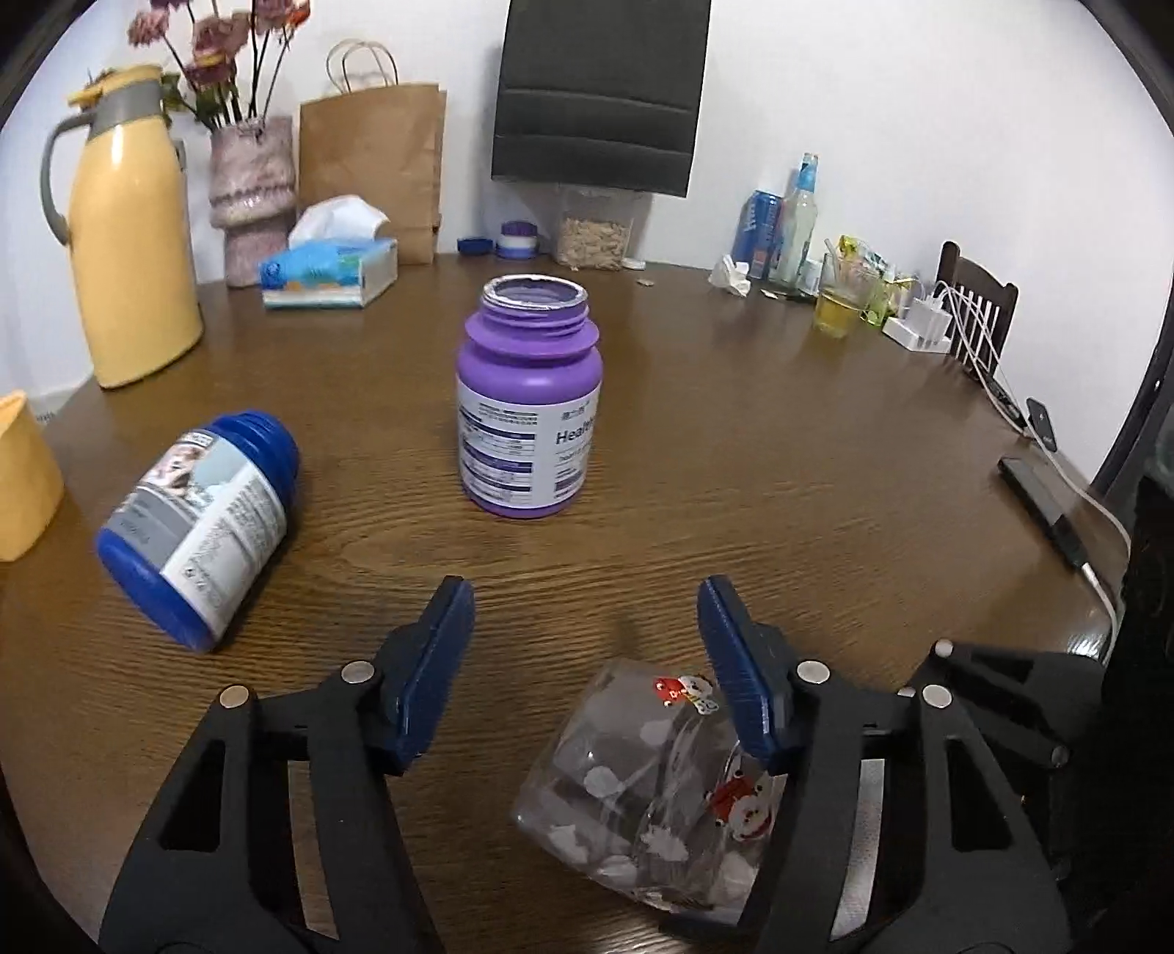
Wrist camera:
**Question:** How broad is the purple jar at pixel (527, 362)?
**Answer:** Around 5.7 cm.

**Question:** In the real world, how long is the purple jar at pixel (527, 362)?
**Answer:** Around 10.7 cm.

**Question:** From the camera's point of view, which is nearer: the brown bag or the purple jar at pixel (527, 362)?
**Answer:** The purple jar.

